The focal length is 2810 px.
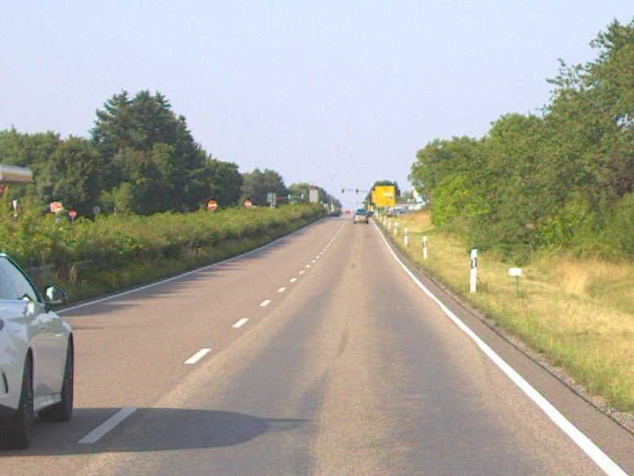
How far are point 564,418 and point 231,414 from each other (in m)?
2.83

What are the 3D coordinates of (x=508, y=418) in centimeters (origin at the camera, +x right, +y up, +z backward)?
(157, -147, -2298)

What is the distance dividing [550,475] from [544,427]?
4.32m

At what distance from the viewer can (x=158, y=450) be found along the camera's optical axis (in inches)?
773

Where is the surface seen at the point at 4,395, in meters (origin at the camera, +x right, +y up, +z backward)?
(-1.97, -0.98, -17.75)

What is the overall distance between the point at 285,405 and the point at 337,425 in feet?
9.39

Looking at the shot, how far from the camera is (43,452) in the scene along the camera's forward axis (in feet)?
63.8

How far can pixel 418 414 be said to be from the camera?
77.9 ft

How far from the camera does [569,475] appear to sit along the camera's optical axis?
1762cm

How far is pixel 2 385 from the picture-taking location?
58.2 ft

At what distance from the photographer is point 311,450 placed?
19697 mm

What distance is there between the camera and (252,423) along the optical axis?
22553 millimetres

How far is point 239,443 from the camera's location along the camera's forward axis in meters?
20.5

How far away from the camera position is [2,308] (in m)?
18.5

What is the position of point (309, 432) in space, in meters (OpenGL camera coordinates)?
(-0.05, -1.48, -21.59)

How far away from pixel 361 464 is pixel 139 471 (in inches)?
59.4

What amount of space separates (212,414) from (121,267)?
4722 cm
